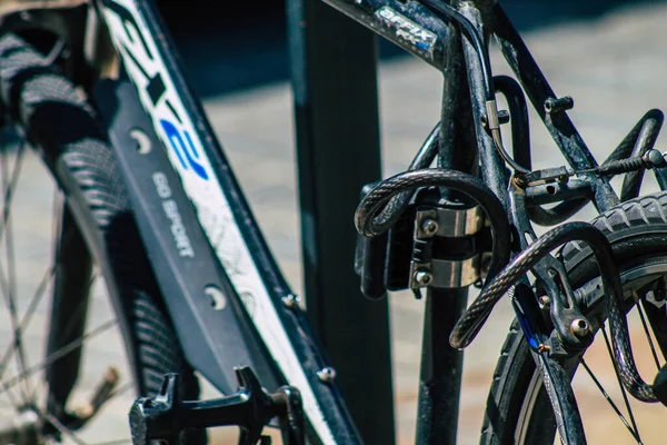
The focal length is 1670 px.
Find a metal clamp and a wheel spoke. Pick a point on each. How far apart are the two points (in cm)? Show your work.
Metal clamp: at (445, 266), depth ≈ 130.0 cm
Wheel spoke: at (646, 329), depth ≈ 121.1 cm
Offset in the image plane ≈ 14.6 cm
Depth offset = 130.0 - 121.1 = 8.9 cm
Straight-line distance = sqrt(offset in the image plane^2 + depth offset^2) = sqrt(14.6^2 + 8.9^2) = 17.1 cm
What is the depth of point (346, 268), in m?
1.609
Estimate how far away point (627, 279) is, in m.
1.165
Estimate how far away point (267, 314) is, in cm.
143.3
